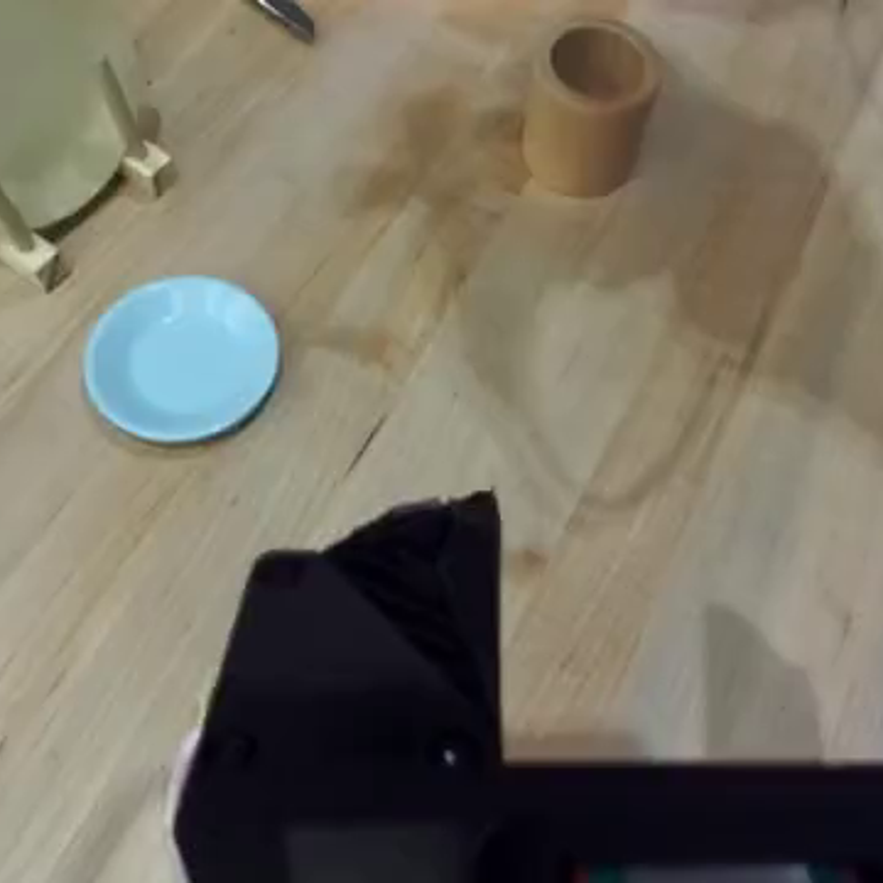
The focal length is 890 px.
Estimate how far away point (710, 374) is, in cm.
40.4
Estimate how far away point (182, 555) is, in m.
0.347
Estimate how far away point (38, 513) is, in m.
0.348
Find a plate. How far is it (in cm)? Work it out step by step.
Pixel: (185, 347)
Edge pixels: (84, 360), (278, 360)
Apparent span = 278 - 84 = 194 px
True span ~ 7.7 cm
Distance from the camera = focal length * true span / apparent span = 890 * 7.7 / 194 = 35.3 cm
